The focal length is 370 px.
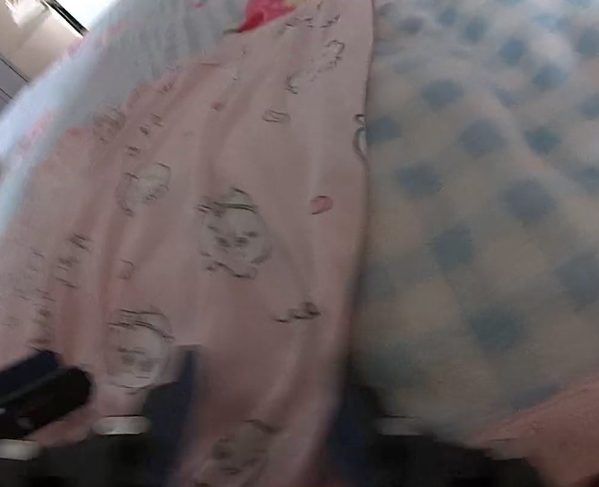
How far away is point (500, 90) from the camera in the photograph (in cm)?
12.7

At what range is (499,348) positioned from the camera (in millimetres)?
92

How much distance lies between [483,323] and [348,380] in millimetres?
44

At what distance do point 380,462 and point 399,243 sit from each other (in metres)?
0.07

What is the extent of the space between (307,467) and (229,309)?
0.215 feet

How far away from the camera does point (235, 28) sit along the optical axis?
31.2cm

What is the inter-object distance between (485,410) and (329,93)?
15.6cm

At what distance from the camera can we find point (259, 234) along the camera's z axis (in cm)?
15.0

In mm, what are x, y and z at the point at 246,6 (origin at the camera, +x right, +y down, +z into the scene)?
(-49, -252, 337)

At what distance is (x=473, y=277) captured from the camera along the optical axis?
104mm

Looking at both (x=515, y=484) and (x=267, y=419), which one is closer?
(x=515, y=484)

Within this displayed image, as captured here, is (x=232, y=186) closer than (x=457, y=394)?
No

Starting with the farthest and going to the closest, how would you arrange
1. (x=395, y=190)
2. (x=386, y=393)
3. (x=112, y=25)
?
(x=112, y=25) > (x=395, y=190) > (x=386, y=393)

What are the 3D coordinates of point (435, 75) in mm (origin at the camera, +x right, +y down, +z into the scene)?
(64, -77, 151)

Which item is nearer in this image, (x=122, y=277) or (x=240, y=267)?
(x=240, y=267)

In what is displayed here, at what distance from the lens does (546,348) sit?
0.09m

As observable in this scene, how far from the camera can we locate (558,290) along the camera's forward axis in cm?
8.9

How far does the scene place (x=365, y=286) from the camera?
120 mm

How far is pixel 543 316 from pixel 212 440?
11.3 centimetres

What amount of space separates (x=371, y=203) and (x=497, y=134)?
0.06m

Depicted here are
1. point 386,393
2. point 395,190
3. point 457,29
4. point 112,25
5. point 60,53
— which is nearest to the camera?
point 386,393

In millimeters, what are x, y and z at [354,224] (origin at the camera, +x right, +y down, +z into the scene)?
(19, -7, 131)

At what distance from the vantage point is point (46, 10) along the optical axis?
4.458 feet
